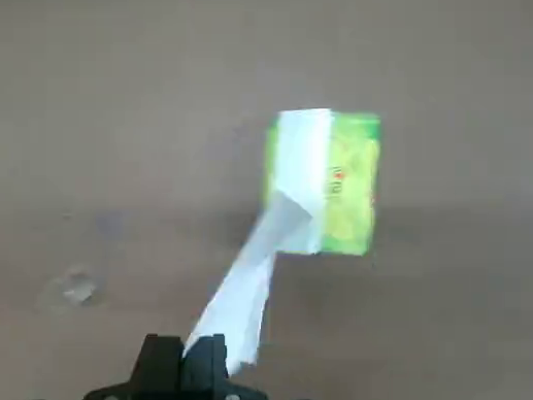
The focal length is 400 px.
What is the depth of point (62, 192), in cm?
46.1
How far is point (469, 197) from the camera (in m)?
0.401
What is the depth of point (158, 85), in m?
0.429
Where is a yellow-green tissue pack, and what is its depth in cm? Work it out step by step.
Location: (323, 151)
Endpoints: (318, 251), (325, 109)
Size in pixels = sqrt((325 - 318)**2 + (251 - 109)**2) = 142 px
Actual size ~ 12.5 cm
Depth = focal length * actual size / size in pixels = 400 * 12.5 / 142 = 35.2 cm
